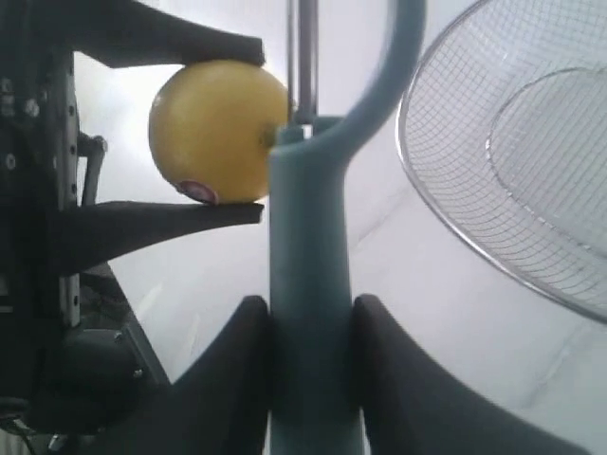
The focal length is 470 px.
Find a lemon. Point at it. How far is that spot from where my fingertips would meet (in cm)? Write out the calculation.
Where the fingertips would meet: pixel (300, 331), depth ≈ 12.0 cm
Lemon: pixel (218, 113), depth ≈ 16.1 cm
Forward = object depth − fingertip depth = 16.1 − 12.0 = 4.1 cm
Right of the fingertips ≈ -2.8 cm
Down from the fingertips ≈ -6.4 cm
Straight-line distance = √(forward² + right² + down²) = √(4.1² + (-2.8)² + (-6.4)²) = 8.1 cm
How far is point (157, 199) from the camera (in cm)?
64.9
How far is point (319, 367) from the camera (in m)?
0.101
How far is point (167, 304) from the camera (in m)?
0.547
